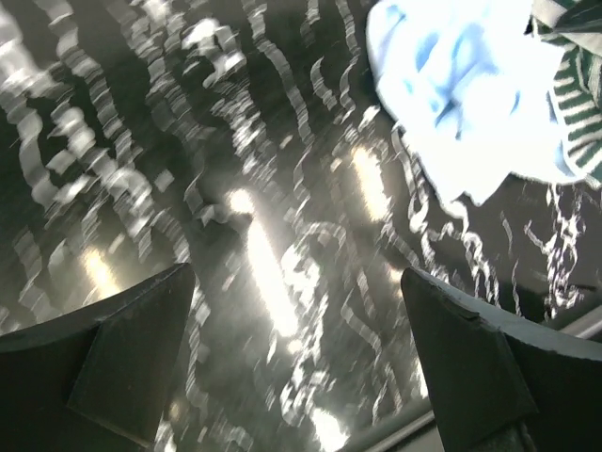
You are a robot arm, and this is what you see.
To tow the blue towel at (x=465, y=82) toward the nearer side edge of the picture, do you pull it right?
yes
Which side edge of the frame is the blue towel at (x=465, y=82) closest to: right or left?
right
